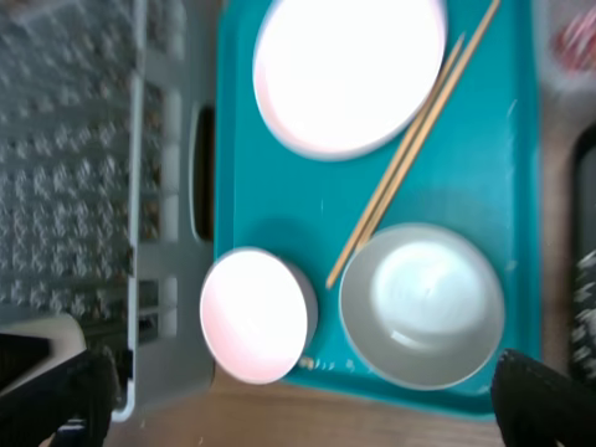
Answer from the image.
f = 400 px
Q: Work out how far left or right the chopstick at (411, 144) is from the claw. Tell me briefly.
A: It comes to 9.3 centimetres to the right.
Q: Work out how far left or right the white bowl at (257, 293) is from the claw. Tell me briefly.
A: It comes to 4.7 centimetres to the left.
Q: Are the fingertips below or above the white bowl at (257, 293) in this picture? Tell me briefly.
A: The fingertips appear below the white bowl at (257, 293) in the picture.
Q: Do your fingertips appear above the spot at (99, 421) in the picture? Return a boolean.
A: True.
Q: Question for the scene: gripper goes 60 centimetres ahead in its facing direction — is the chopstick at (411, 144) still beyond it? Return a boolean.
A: False
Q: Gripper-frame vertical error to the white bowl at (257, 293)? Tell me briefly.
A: You'd move 16.6 centimetres down.
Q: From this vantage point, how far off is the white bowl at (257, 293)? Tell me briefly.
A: Its depth is about 41.1 centimetres.
